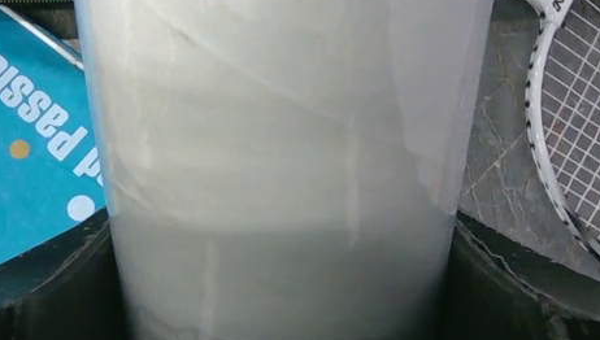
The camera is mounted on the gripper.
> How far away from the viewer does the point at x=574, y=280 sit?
86 mm
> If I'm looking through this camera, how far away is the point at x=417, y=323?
98 mm
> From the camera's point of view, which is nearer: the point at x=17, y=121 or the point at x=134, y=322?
the point at x=134, y=322
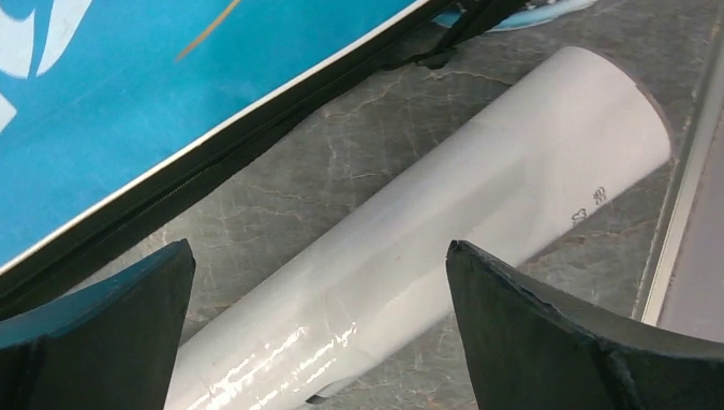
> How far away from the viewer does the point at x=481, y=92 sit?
243 mm
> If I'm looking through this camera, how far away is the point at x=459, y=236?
206 mm
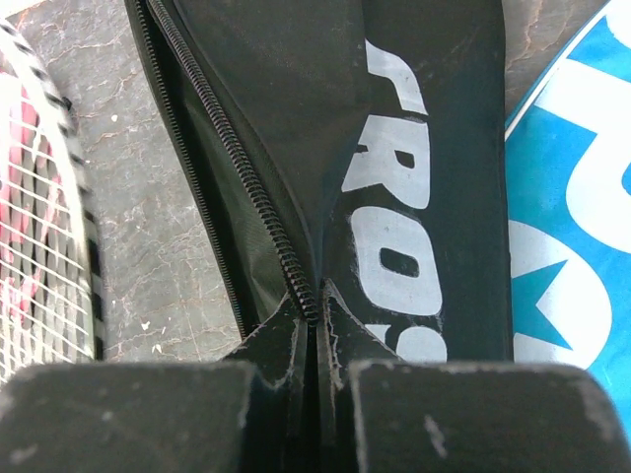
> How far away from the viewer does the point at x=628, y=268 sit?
214 mm
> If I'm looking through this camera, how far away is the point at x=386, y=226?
229 mm
